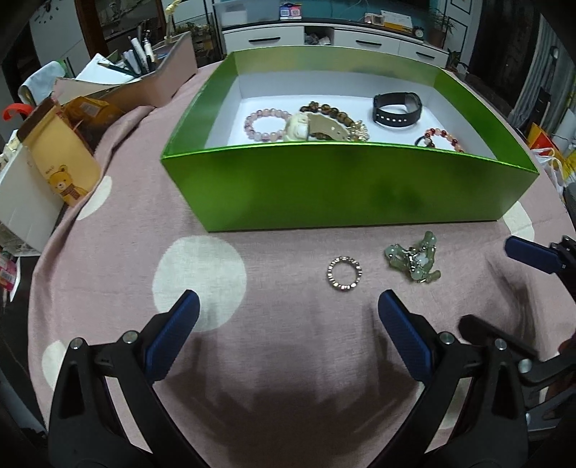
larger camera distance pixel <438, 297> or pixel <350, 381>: pixel <438, 297>
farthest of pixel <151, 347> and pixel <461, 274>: pixel <461, 274>
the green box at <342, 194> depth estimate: 121 mm
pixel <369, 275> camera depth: 135 mm
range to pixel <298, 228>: 152 mm
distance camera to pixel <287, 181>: 111 mm
